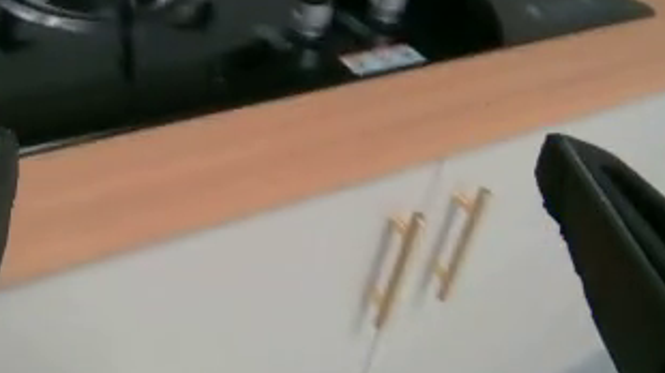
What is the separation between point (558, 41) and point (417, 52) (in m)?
0.167

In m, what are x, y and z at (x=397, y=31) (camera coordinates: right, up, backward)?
(0.063, 0.155, -0.712)

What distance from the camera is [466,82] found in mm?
662

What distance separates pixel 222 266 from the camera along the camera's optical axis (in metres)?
0.540

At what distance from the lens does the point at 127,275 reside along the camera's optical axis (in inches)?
19.05

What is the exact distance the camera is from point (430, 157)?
579 millimetres

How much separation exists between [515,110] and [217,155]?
28.5 cm

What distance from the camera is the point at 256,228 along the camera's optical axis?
527 mm

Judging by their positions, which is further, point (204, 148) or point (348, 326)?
point (348, 326)

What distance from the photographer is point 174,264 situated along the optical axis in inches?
19.88

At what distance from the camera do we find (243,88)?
0.584 meters

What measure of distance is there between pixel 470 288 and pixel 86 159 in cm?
50.8

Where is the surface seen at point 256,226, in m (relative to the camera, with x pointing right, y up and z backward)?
(-0.058, -0.030, -0.525)

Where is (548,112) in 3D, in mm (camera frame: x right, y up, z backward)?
(190, 66, -659)

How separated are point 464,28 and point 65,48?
400 millimetres

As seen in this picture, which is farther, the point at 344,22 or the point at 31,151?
the point at 344,22

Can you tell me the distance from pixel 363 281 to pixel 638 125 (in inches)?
12.67

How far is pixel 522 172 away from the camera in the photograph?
0.692m

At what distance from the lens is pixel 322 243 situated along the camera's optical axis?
0.592 metres

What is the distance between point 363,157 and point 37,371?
0.298 m
